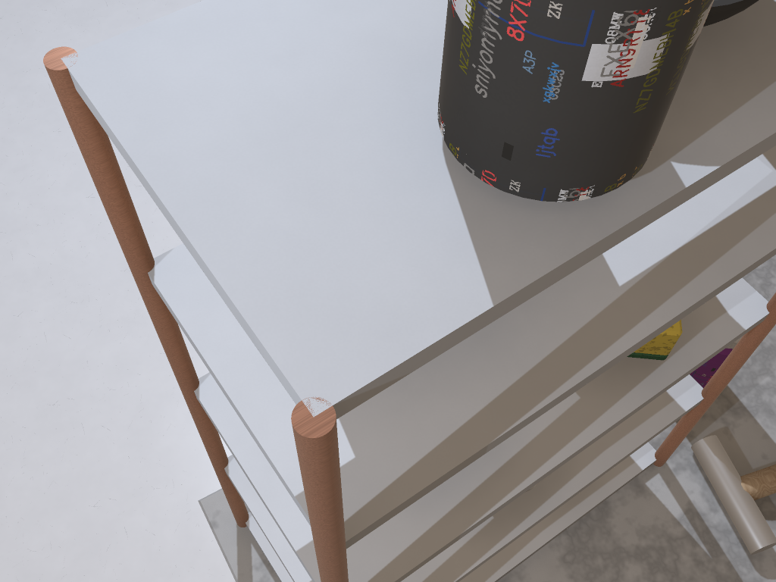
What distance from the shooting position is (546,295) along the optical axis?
43.2 cm

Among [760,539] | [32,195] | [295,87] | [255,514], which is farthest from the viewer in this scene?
[32,195]

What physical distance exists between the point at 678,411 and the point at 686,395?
18 millimetres

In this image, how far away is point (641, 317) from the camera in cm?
42.6

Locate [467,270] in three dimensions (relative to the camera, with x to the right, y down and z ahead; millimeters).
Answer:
(26, -6, 273)

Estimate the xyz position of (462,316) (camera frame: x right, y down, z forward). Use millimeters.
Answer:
(23, 8, 263)

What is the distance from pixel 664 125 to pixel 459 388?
0.515 ft

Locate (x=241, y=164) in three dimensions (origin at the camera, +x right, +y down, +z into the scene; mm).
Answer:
(-51, -44, 295)

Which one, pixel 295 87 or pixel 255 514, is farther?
pixel 255 514

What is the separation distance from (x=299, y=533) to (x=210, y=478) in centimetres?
109.4

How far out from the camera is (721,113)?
1.027 ft

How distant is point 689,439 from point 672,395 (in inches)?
6.51

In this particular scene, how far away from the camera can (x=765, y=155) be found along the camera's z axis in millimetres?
487

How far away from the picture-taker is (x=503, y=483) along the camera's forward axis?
0.521m

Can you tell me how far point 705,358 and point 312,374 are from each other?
0.399m

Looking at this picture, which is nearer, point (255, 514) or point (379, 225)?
point (379, 225)

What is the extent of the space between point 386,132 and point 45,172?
181.1 cm

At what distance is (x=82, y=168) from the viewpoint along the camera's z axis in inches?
76.13

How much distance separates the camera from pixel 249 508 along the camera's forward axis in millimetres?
650

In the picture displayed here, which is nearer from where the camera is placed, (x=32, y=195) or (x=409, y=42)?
(x=409, y=42)

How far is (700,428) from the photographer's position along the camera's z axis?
0.855m

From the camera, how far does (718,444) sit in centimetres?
81.9

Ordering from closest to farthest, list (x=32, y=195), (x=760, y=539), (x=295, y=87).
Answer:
(x=295, y=87) < (x=760, y=539) < (x=32, y=195)
